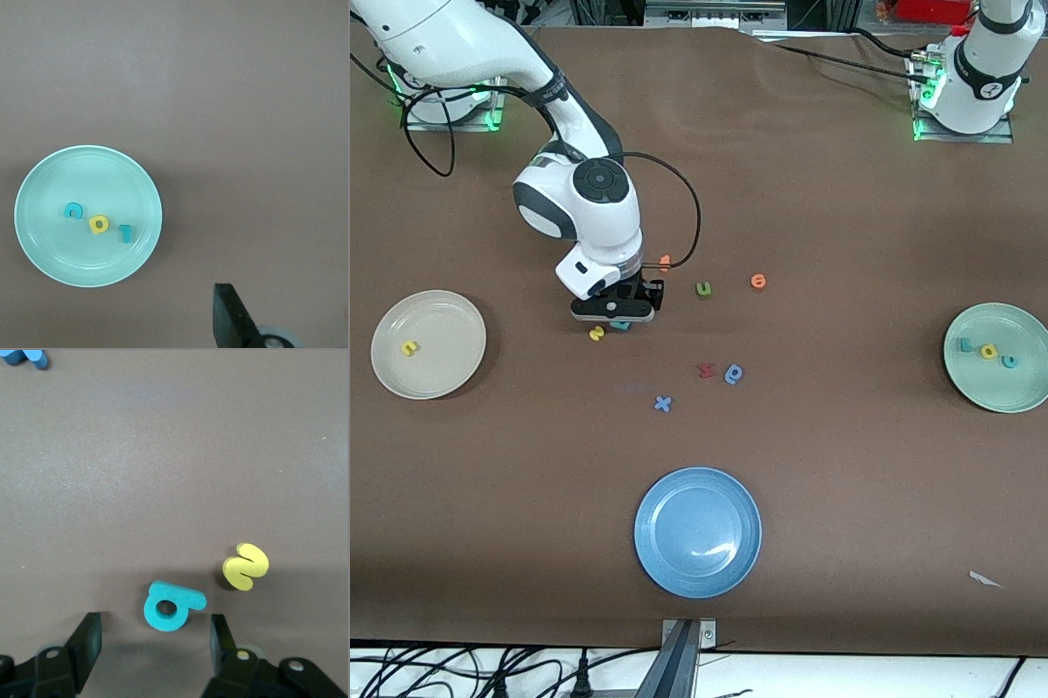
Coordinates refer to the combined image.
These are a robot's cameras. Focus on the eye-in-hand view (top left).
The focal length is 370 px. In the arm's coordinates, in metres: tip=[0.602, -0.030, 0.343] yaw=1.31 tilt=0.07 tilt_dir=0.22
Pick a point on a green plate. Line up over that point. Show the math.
Green plate: at (36, 234)
Spot straight below the gripper: (114, 161)
Error right in the image ≈ -0.111 m
Error up in the image ≈ -0.101 m
Image right, in the arm's axes = (cos(yaw), sin(yaw)) = (cos(1.31), sin(1.31)) = (0.258, 0.966)
Image up, in the arm's axes = (-sin(yaw), cos(yaw)) = (-0.966, 0.258)
Move = error right × image right + error up × image up = -0.111 × (0.258, 0.966) + (-0.101) × (-0.966, 0.258) = (0.069, -0.133) m
Target = tip + move = (0.602, -0.030) + (0.069, -0.133) = (0.671, -0.163) m
Length of the move = √(0.069² + (-0.133)²) = 0.150 m
Lined up before the move (within 0.02 m)? 0.150 ≥ 0.02, so no
